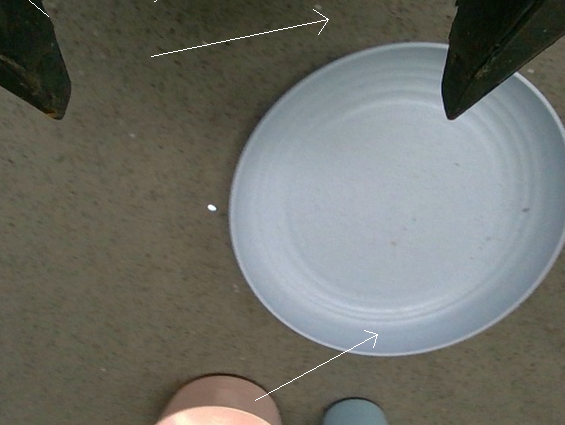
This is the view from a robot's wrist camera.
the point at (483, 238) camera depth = 321 millimetres
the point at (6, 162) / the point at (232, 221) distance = 159 millimetres
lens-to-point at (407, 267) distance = 332 millimetres
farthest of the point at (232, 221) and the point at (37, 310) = the point at (37, 310)
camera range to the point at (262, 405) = 375 millimetres
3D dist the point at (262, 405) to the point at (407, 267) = 166 millimetres
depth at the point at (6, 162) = 312 millimetres
